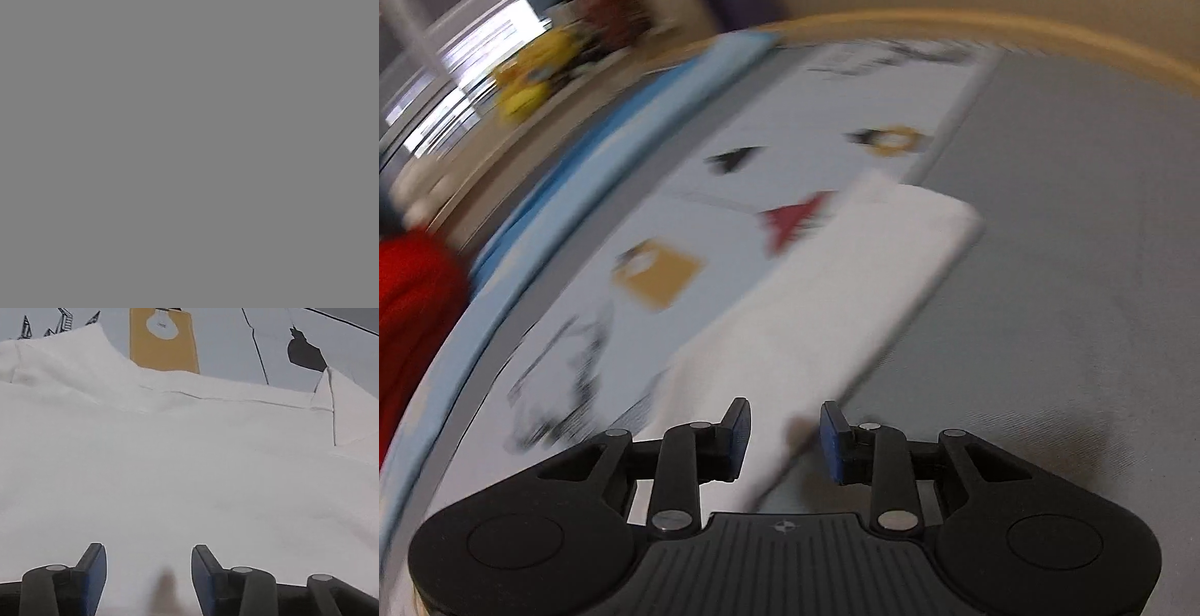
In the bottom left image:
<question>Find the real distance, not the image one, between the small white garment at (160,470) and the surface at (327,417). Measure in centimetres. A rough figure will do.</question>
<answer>19cm</answer>
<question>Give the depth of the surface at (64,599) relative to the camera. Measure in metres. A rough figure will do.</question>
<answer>0.09m</answer>
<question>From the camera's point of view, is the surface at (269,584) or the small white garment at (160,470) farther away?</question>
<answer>The small white garment at (160,470)</answer>
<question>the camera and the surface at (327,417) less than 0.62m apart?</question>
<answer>Yes</answer>
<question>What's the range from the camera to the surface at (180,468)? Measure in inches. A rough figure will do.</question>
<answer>10in</answer>
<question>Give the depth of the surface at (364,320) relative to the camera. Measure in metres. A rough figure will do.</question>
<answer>0.49m</answer>
